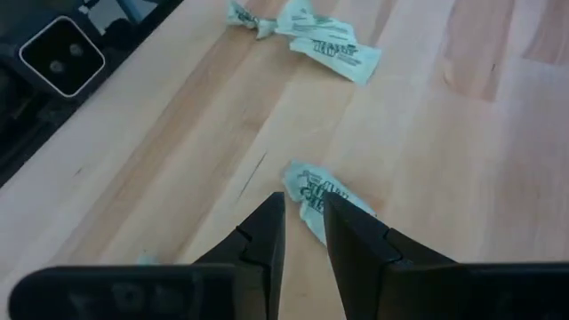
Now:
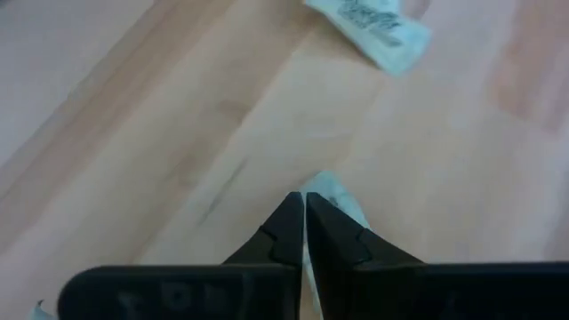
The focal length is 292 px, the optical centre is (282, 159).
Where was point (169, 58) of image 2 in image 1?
[207, 100]
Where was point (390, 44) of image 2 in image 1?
[354, 64]
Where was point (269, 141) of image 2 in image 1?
[279, 140]
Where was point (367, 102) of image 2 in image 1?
[345, 104]
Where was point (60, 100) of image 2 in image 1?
[141, 137]
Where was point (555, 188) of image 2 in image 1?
[498, 139]
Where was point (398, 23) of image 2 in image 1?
[357, 50]
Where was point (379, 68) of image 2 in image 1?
[351, 81]
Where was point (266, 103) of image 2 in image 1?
[274, 117]
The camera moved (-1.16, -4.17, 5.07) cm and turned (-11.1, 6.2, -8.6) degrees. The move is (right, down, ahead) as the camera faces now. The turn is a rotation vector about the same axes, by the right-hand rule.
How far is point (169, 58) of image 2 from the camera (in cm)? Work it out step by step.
In image 1: (207, 100)
Lens distortion: small
With the camera's turn undone = (207, 100) rotated by (11.1, -6.2, 8.6) degrees = (181, 20)
Disparity in y = 20 - 58 = -38 px
Pixels from centre = 20 - 159 = -139 px
Depth = (focal length × move down - pixels from centre × move ahead) / disparity = (292 × (-4.17) - (-139) × 5.07) / (-38) = (-1217.64 - (-704.73)) / (-38) = -512.91 / (-38) = 13.5 cm
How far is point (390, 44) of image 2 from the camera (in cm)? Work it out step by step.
In image 1: (354, 64)
Lens distortion: small
With the camera's turn undone = (354, 64) rotated by (11.1, -6.2, 8.6) degrees = (344, 10)
Disparity in x = 344 - 390 = -46 px
Pixels from centre = 344 - 282 = 62 px
Depth = (focal length × move right - pixels from centre × move ahead) / disparity = (292 × (-1.16) - 62 × 5.07) / (-46) = (-338.72 - 314.34) / (-46) = -653.06 / (-46) = 14.2 cm
